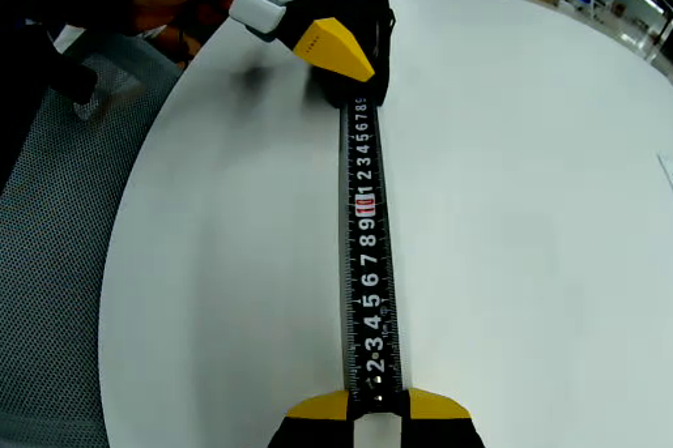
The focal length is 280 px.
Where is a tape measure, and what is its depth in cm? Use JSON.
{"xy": [371, 335], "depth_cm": 11.2}
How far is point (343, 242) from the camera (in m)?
0.132
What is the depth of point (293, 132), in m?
0.166
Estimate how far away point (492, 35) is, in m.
0.210
